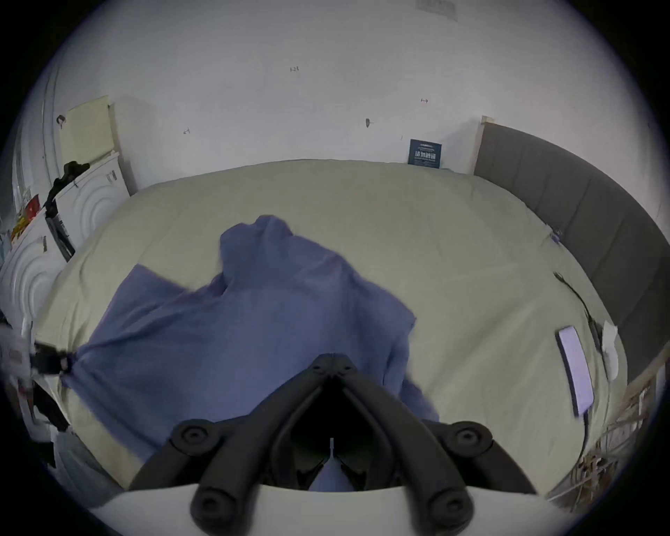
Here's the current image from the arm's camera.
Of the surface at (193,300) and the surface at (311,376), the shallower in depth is the surface at (311,376).
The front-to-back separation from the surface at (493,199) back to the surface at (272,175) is 174 mm.
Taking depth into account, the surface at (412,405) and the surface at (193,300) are 314 mm apart.
